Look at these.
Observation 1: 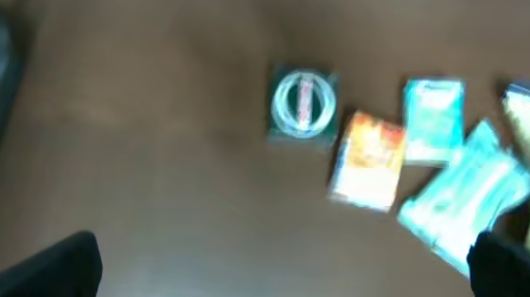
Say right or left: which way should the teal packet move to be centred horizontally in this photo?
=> left
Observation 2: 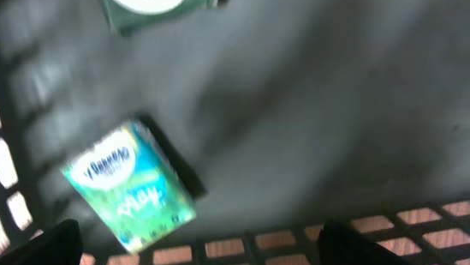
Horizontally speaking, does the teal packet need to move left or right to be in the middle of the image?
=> right
